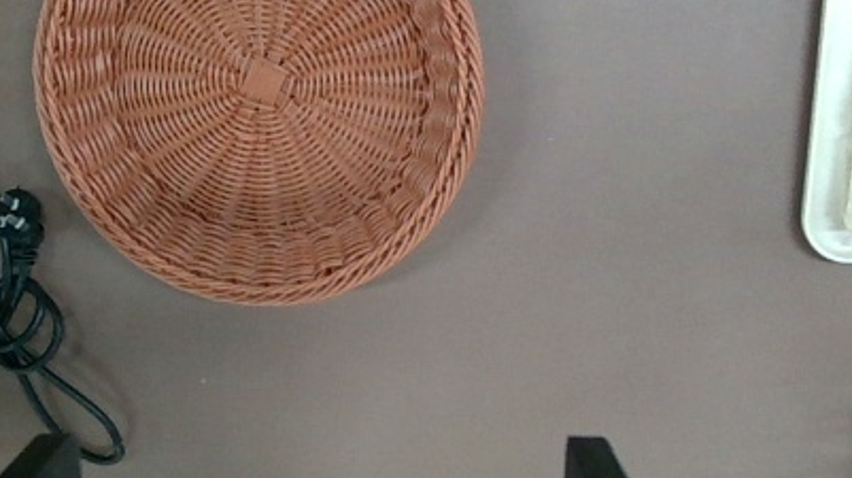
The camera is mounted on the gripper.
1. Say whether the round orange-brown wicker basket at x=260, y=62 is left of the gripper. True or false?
True.
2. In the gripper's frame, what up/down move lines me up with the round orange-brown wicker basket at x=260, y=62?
Up: 0.068 metres.
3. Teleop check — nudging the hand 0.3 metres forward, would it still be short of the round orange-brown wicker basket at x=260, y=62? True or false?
True.
